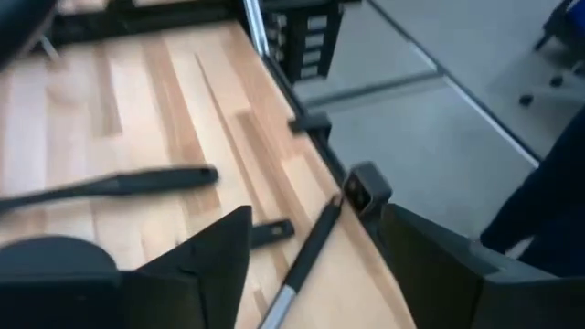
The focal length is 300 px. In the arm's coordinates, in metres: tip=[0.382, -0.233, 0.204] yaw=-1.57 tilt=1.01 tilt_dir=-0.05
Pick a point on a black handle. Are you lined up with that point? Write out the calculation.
Black handle: pixel (313, 243)
Spot straight below the gripper: (287, 327)
Error right in the picture ≈ 0.025 m
Error up in the picture ≈ 0.078 m
Picture right, in the arm's axes = (cos(yaw), sin(yaw)) = (cos(-1.57), sin(-1.57)) = (0.001, -1.000)
Picture up, in the arm's axes = (-sin(yaw), cos(yaw)) = (1.000, 0.001)
Move = error right × picture right + error up × picture up = 0.025 × (0.001, -1.000) + 0.078 × (1.000, 0.001) = (0.078, -0.025) m
Goal = tip + move = (0.382, -0.233) + (0.078, -0.025) = (0.460, -0.258) m
Length of the move = √(0.078² + (-0.025)²) = 0.082 m
Lined up (within 0.02 m)? 0.082 ≥ 0.02, so no
